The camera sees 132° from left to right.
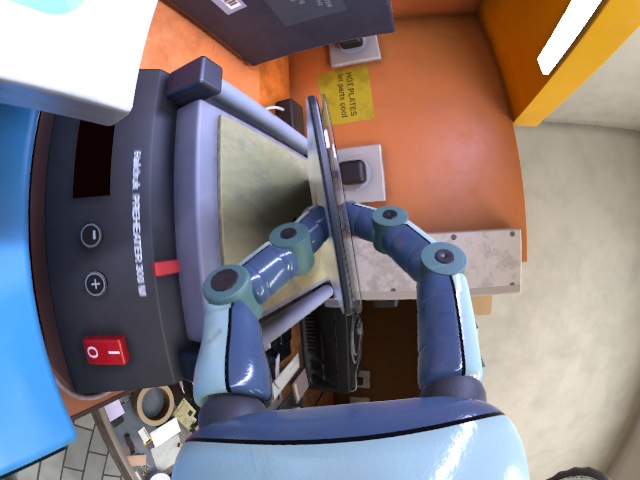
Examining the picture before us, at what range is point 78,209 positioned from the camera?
0.084m

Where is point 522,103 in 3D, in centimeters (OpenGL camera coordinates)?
(26.7, 18.0, -26.6)

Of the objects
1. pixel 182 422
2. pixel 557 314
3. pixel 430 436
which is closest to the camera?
pixel 430 436

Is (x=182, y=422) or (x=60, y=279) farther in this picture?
(x=182, y=422)

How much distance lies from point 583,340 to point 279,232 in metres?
1.335

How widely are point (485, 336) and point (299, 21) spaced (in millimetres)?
1092

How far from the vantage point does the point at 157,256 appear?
0.342ft

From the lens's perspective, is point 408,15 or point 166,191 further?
point 408,15

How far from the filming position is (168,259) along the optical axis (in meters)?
0.110

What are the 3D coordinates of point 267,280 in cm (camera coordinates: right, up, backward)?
(-1.3, -1.0, -6.8)

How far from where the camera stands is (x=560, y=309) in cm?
76.6

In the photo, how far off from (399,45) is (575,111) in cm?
82.6

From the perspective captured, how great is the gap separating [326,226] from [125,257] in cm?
8.4

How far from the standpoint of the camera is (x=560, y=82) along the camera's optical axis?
182mm

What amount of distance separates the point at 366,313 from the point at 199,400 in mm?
1018

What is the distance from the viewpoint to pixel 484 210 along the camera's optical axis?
1.112ft

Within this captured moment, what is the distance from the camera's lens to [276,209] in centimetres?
16.8

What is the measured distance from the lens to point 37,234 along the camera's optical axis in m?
0.081

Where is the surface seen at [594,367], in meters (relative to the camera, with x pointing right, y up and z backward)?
(1.194, -0.555, -0.687)

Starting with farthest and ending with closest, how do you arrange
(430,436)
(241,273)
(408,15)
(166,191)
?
(408,15) → (166,191) → (241,273) → (430,436)

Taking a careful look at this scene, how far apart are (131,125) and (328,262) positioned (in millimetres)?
109

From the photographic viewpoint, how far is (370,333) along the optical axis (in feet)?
3.304

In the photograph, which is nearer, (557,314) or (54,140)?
(54,140)
